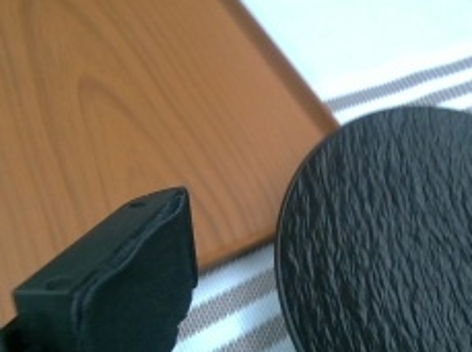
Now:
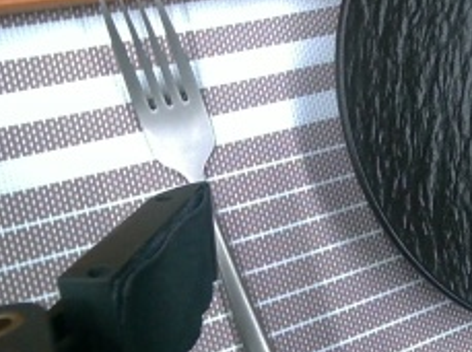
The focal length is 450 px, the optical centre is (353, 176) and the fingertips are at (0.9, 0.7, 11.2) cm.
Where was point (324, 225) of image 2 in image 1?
out of view
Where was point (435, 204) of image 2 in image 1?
out of view
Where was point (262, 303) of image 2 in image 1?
out of view
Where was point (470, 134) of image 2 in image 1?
[419, 333]
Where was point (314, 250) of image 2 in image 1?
out of view
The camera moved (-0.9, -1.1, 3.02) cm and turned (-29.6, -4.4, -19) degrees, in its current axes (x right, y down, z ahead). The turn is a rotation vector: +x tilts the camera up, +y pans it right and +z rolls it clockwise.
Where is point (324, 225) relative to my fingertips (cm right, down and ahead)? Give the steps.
In image 1: out of view, so can't triangulate
Depth: about 18.2 cm
Right of the camera = (x - centre x) * depth / focal length = (324 - 353) * 18.2 / 450 = -1.2 cm
Down from the camera = (y - centre y) * depth / focal length = (225 - 176) * 18.2 / 450 = 2.0 cm
Offset = (right, down, depth) - fingertips = (-1.2, 2.0, 18.2) - (0.9, 0.7, 11.2) = (-2.1, 1.3, 7.0) cm
Would the fingertips close on that exact spot? no
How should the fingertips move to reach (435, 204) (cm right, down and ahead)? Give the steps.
In image 1: out of view, so can't triangulate
Depth: about 17.7 cm
Right of the camera = (x - centre x) * depth / focal length = (435 - 353) * 17.7 / 450 = 3.2 cm
Down from the camera = (y - centre y) * depth / focal length = (204 - 176) * 17.7 / 450 = 1.1 cm
Offset = (right, down, depth) - fingertips = (3.2, 1.1, 17.7) - (0.9, 0.7, 11.2) = (2.3, 0.4, 6.5) cm
Would the fingertips close on that exact spot? no
